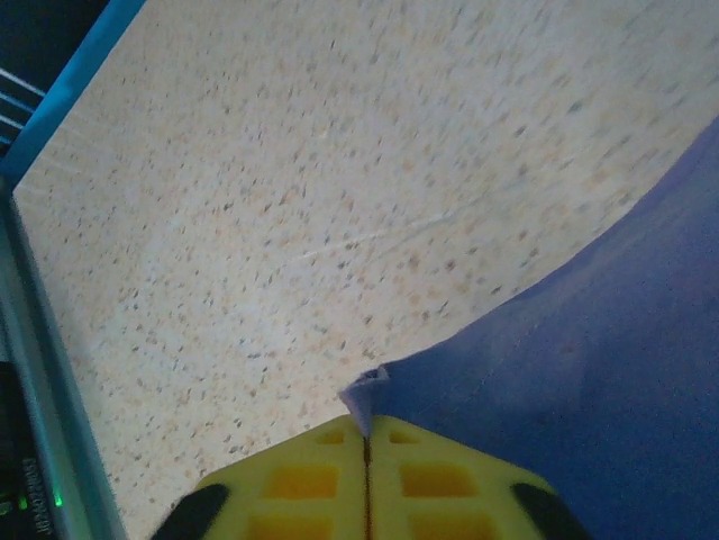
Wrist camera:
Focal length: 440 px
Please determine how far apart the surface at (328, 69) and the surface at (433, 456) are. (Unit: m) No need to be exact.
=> Between the surface at (328, 69) and the surface at (433, 456), the distance is 0.19 m.
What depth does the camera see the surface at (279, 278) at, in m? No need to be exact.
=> The scene depth at the surface at (279, 278) is 0.19 m.
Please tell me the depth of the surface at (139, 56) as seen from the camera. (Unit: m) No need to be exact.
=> In this image, the depth of the surface at (139, 56) is roughly 0.30 m.
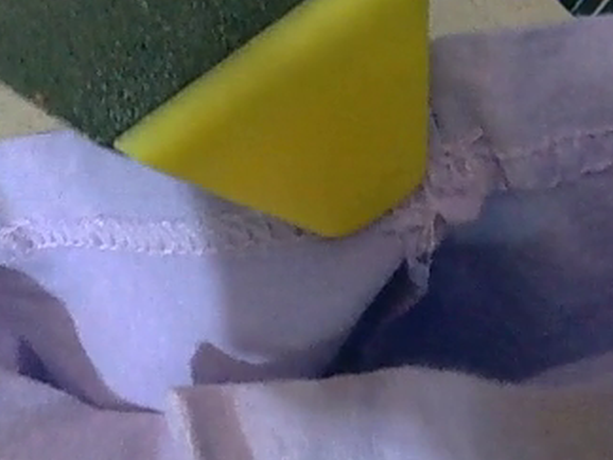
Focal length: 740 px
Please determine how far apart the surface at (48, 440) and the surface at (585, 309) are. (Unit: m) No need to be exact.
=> Between the surface at (48, 440) and the surface at (585, 309), the distance is 0.09 m.
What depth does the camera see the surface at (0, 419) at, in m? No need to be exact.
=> The scene depth at the surface at (0, 419) is 0.12 m.
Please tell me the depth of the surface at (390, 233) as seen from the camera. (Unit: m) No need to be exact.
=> In this image, the depth of the surface at (390, 233) is roughly 0.10 m.
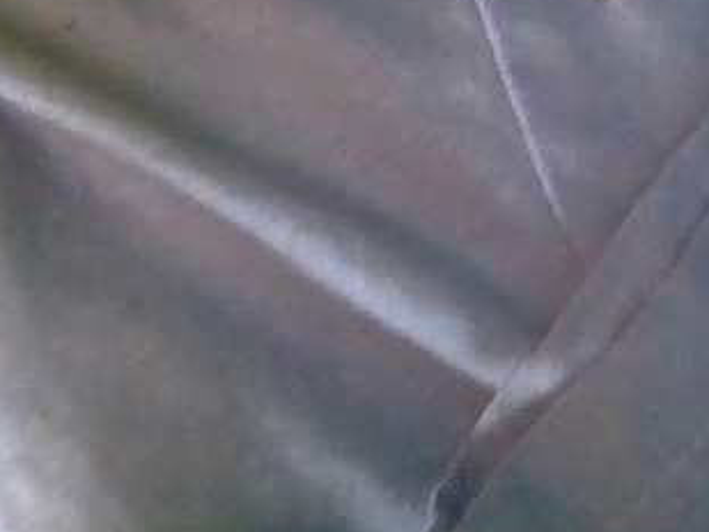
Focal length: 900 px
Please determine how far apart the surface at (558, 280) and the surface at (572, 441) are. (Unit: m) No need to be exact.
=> Between the surface at (558, 280) and the surface at (572, 441), the distance is 0.02 m.
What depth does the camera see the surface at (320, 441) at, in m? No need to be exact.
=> The scene depth at the surface at (320, 441) is 0.11 m.
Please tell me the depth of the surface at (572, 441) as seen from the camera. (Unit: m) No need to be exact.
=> In this image, the depth of the surface at (572, 441) is roughly 0.11 m.
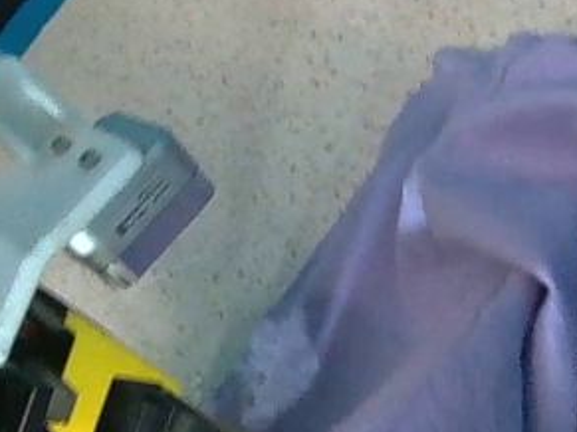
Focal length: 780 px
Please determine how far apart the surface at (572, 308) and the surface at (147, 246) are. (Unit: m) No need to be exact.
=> Between the surface at (572, 308) and the surface at (147, 246), the distance is 0.12 m.
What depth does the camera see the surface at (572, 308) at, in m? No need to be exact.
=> The scene depth at the surface at (572, 308) is 0.15 m.
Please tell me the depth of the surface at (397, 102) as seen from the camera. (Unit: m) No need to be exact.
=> In this image, the depth of the surface at (397, 102) is roughly 0.34 m.
